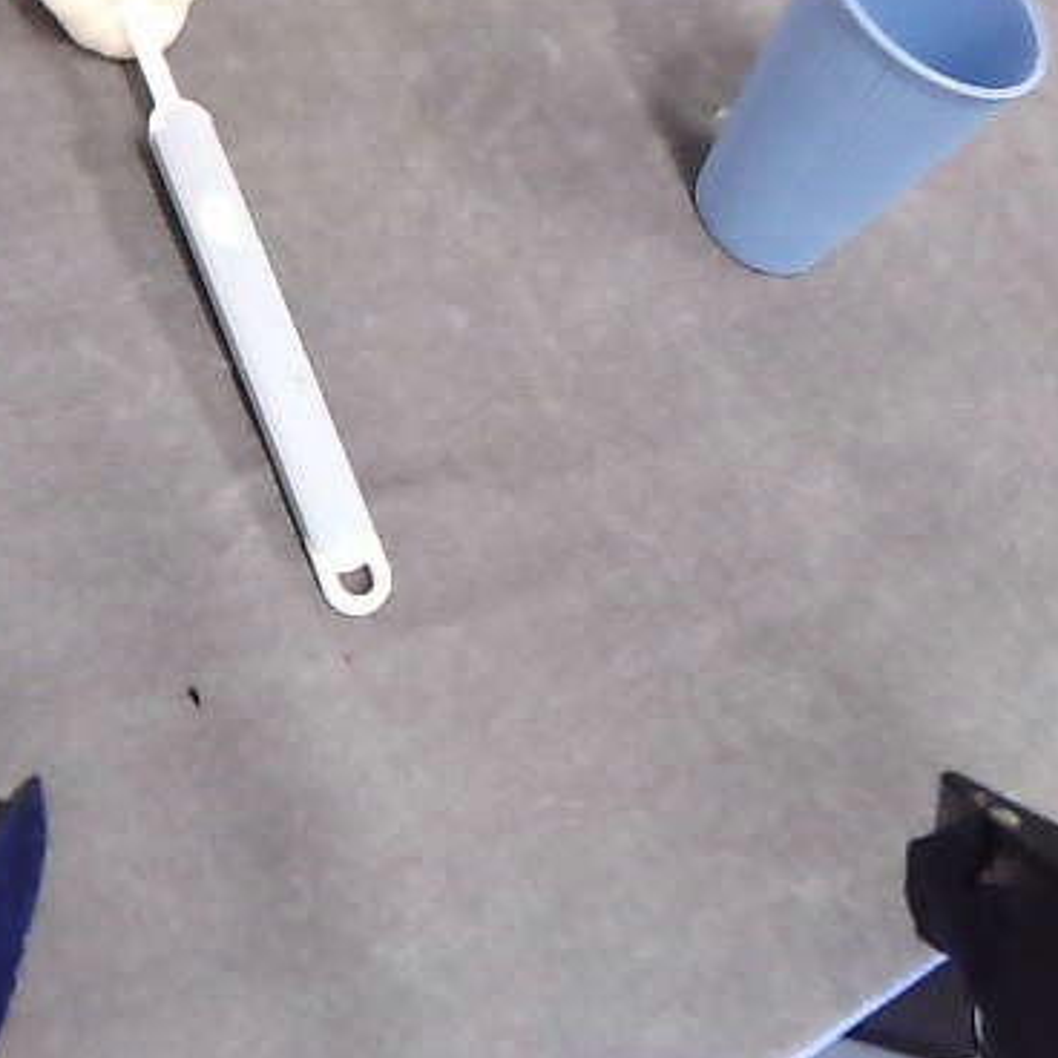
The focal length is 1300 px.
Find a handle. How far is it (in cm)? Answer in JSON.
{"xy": [343, 544], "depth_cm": 35.9}
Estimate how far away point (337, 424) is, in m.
0.386
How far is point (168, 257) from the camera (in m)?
0.392
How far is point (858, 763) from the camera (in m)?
0.401
